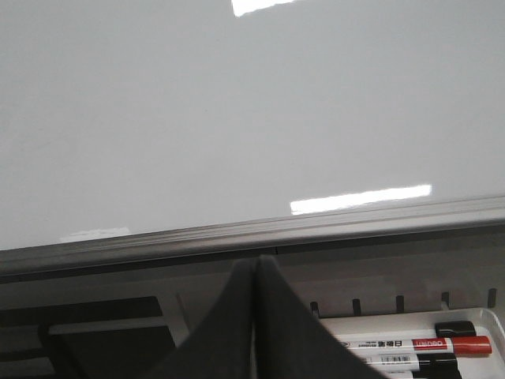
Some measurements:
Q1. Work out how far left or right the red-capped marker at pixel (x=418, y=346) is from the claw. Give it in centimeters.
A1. Right by 14.8 centimeters.

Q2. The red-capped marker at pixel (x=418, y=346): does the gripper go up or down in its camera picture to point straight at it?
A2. Down.

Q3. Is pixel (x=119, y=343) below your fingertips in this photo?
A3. Yes.

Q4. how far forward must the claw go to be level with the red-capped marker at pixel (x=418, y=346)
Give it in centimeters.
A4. ~17.4 centimeters.

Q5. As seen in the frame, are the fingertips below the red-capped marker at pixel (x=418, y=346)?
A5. No.

